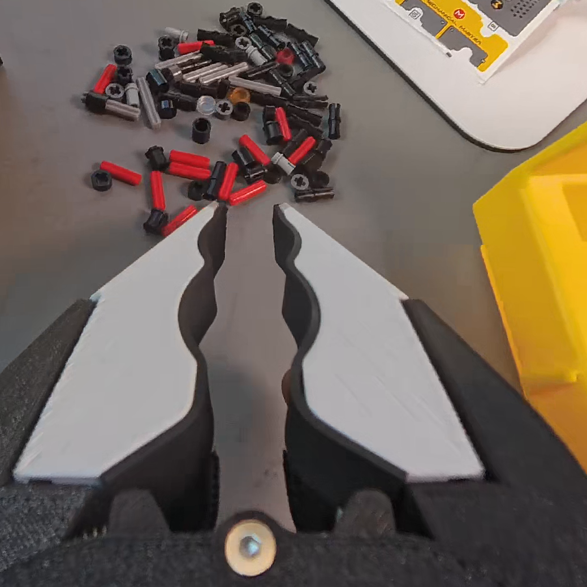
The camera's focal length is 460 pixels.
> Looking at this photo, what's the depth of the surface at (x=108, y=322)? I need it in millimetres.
Its depth is about 86 mm.
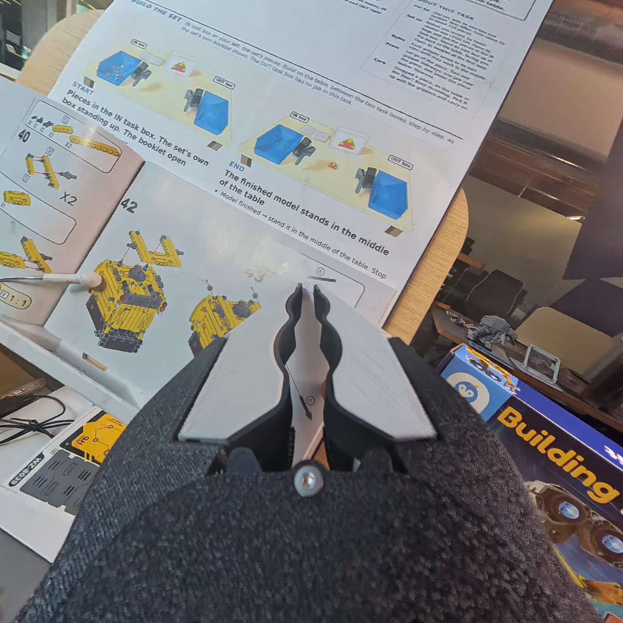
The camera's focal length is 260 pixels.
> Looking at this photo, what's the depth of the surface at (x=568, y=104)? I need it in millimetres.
Its depth is about 2410 mm.
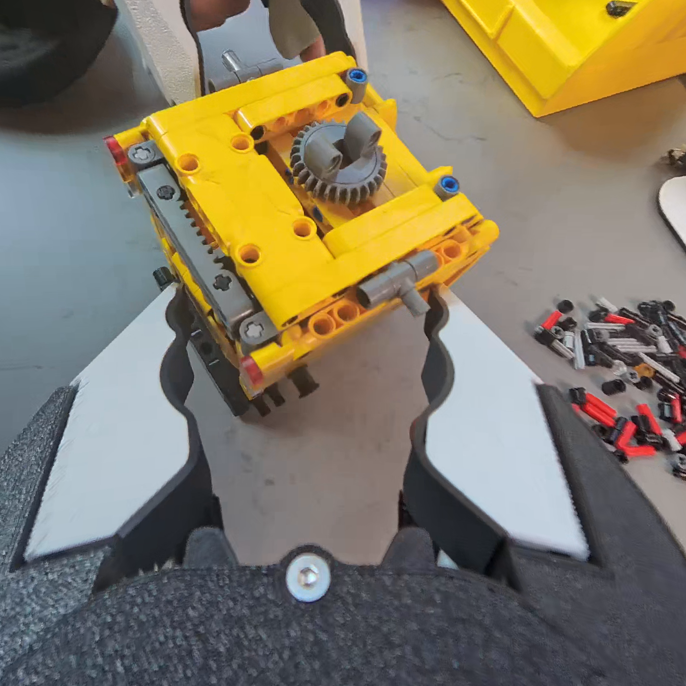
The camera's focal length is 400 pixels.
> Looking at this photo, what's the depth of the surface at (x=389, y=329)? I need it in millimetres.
Its depth is about 216 mm.
